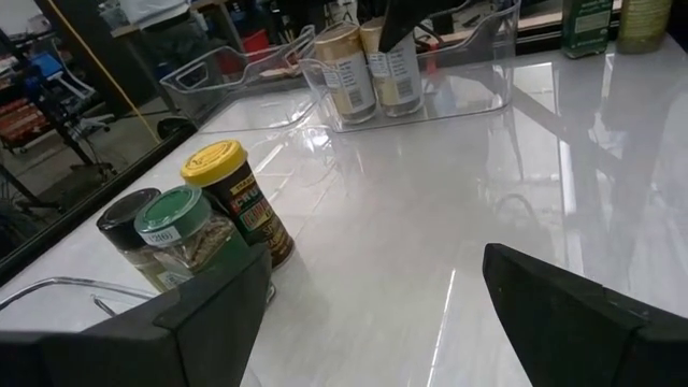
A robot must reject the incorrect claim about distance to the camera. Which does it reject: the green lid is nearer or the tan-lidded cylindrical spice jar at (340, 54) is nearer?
The tan-lidded cylindrical spice jar is nearer.
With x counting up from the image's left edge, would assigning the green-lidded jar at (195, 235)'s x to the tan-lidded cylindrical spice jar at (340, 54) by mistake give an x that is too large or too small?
Too small.
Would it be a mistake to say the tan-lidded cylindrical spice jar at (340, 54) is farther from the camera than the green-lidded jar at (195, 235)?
No.
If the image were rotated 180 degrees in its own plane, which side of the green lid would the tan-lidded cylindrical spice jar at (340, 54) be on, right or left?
Left.
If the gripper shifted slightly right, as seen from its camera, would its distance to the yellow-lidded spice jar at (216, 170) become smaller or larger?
Larger.
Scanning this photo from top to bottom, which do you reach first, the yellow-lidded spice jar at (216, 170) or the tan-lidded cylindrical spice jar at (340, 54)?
The tan-lidded cylindrical spice jar.
